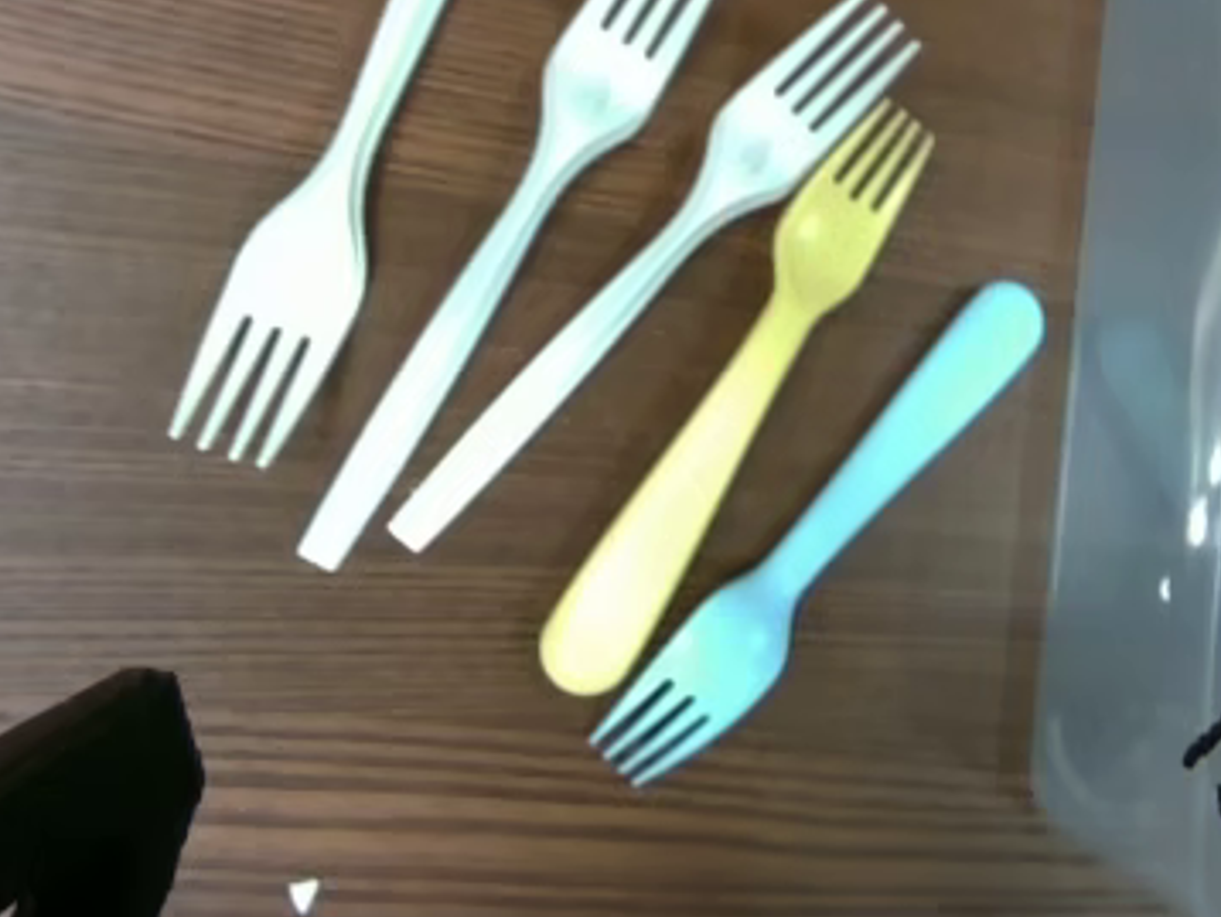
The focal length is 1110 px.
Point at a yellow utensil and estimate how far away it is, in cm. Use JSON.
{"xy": [844, 209], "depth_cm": 27.9}
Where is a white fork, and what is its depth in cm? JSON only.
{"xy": [813, 90], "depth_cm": 28.2}
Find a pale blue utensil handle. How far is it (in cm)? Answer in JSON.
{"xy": [973, 363], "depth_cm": 28.4}
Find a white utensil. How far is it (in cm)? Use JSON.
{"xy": [291, 294], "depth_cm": 23.7}
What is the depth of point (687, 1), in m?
0.28
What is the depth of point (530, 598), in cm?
25.1
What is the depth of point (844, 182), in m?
0.28
